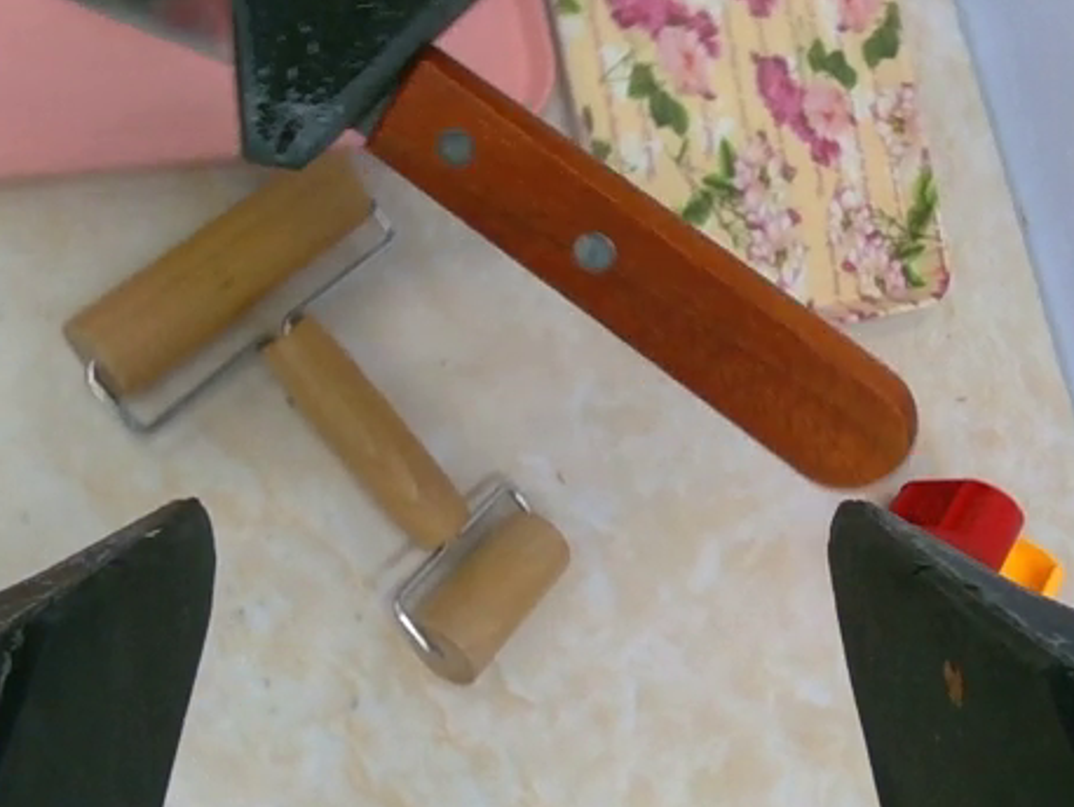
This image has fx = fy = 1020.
**Does the red-brown wooden handle located at (636, 287) have a width larger than 1 cm?**
yes

**Give an estimate of the distance between the floral cloth located at (753, 52) and the red-brown wooden handle located at (636, 287). I need it in cm. A rough figure will do.**
34 cm

**Which one's further back, the double-ended wooden roller located at (308, 381) or the red-brown wooden handle located at (636, 287)?**
the double-ended wooden roller

**Before I go further, how long is the red-brown wooden handle located at (636, 287)? I need it in cm. A rough figure will do.**
11 cm

